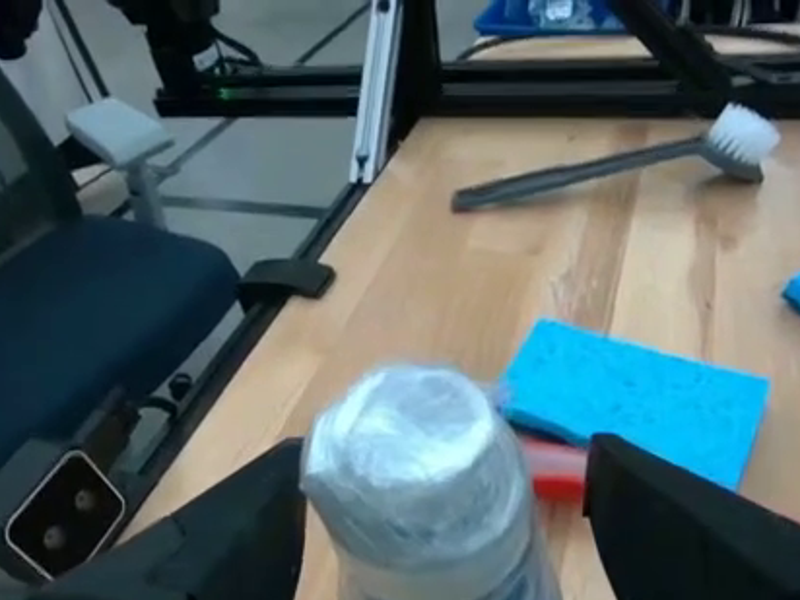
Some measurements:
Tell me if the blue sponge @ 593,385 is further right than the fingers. Yes.
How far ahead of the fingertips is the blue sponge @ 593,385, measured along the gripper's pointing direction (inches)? 6.1 in.
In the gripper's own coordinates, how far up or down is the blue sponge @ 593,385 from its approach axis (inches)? Down by 2.1 in.
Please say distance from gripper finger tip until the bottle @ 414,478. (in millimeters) 33 mm.
